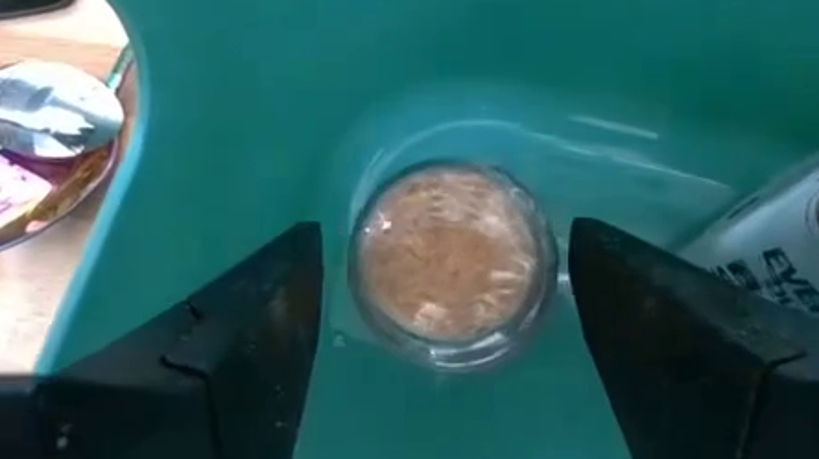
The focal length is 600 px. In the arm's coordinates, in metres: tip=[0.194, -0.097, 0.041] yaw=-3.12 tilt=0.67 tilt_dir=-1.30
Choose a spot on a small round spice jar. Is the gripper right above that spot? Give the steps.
Small round spice jar: at (451, 262)
Spot straight below the gripper: (461, 253)
Gap right in the image ≈ -0.001 m
Gap up in the image ≈ -0.003 m
Image right, in the arm's axes = (cos(yaw), sin(yaw)) = (cos(-3.12), sin(-3.12)) = (-1.000, -0.022)
Image up, in the arm's axes = (-sin(yaw), cos(yaw)) = (0.022, -1.000)
Move = gap right × image right + gap up × image up = -0.001 × (-1.000, -0.022) + (-0.003) × (0.022, -1.000) = (0.001, 0.003) m
Goal = tip + move = (0.194, -0.097) + (0.001, 0.003) = (0.195, -0.094) m
Distance to move = √(0.001² + 0.003²) = 0.003 m
Lined up (within 0.02 m)? 0.003 < 0.02, so yes
